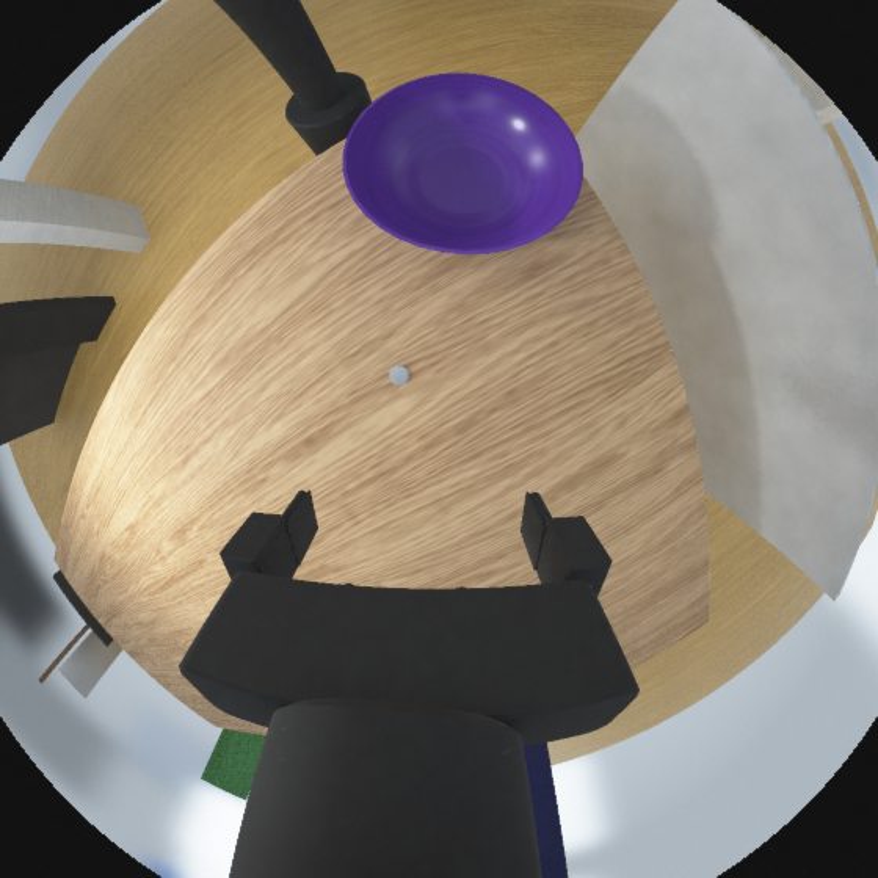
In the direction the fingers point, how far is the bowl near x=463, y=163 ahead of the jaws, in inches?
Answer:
6.7 inches
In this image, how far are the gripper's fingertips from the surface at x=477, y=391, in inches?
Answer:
6.7 inches
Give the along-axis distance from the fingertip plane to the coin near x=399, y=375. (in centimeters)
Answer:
16.3 centimeters
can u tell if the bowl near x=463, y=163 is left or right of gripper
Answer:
right
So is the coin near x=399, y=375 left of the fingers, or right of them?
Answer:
left
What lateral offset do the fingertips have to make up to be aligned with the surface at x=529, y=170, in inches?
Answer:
right by 3.7 inches
